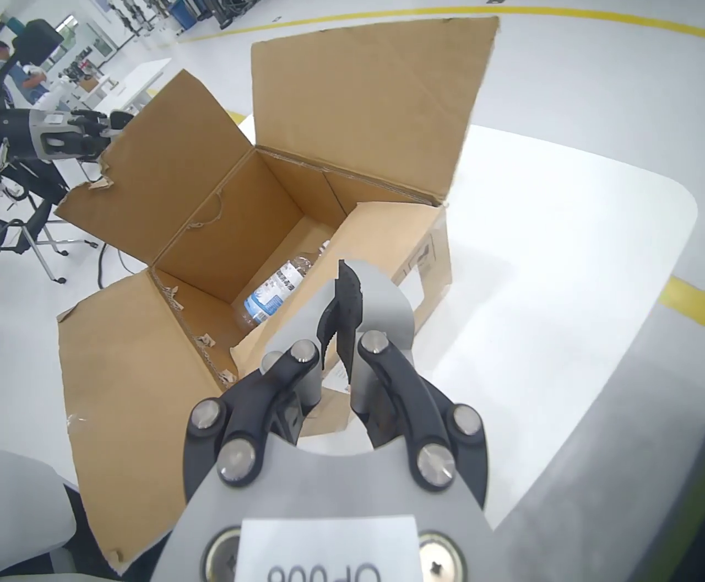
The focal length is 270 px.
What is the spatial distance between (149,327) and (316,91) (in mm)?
310

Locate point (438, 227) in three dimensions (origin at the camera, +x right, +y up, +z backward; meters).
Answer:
(0.085, 0.048, -0.225)

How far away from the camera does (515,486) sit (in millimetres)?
237

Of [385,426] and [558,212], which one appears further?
[558,212]

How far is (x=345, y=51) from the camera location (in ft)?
0.817

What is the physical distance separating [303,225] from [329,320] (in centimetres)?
41.4

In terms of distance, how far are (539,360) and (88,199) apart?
544 millimetres

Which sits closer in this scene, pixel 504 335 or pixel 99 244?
pixel 504 335

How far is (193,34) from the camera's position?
158.87 inches

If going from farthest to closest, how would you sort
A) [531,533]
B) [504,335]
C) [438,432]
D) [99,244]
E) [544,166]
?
1. [99,244]
2. [531,533]
3. [544,166]
4. [504,335]
5. [438,432]

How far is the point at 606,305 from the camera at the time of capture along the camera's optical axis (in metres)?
0.265

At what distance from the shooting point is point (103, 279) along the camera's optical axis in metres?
1.925

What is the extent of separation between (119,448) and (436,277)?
316 millimetres

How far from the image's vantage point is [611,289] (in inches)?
10.58

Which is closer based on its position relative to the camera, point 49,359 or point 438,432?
point 438,432

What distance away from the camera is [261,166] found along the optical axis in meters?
0.415

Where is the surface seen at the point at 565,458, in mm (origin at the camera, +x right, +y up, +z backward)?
(608, -468, -651)

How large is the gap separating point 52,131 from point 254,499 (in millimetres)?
434

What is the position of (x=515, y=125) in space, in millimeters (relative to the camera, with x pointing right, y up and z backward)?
(798, 716, -1127)

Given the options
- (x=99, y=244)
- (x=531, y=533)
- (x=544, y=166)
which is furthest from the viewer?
(x=99, y=244)

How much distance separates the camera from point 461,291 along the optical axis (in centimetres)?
33.6

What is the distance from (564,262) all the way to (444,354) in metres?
0.181

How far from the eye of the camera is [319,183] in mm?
344
